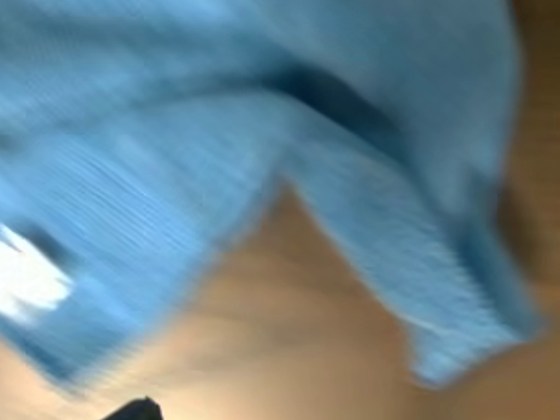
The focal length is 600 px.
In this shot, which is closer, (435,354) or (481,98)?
(481,98)

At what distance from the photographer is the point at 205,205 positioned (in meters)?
0.183

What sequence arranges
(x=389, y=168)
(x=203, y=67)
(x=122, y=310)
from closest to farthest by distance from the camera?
1. (x=389, y=168)
2. (x=203, y=67)
3. (x=122, y=310)

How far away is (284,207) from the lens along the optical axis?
21.2 cm

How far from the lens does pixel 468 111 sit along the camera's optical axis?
0.162 m

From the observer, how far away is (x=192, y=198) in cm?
18.4

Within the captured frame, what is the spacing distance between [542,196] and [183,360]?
0.467 feet

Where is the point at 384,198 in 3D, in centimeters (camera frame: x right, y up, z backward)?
(2.9, 0.3, -16.0)

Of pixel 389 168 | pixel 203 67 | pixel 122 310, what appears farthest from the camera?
pixel 122 310

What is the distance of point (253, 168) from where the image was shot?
0.169 m

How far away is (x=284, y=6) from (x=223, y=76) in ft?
0.093

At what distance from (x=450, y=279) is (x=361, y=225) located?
29mm

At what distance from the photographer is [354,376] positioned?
21.5cm

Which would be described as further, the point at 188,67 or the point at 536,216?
the point at 536,216

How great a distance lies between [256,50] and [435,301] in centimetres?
9.2

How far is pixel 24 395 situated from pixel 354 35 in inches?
6.58

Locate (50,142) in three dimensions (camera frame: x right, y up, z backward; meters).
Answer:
(-0.068, 0.020, -0.195)

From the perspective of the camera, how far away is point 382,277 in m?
0.168

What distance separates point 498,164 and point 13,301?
0.173m

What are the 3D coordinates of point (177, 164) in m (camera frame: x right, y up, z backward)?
(-0.029, 0.013, -0.181)

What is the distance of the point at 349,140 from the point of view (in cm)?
15.8

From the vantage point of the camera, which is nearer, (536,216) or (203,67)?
(203,67)

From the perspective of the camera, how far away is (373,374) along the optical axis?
215mm
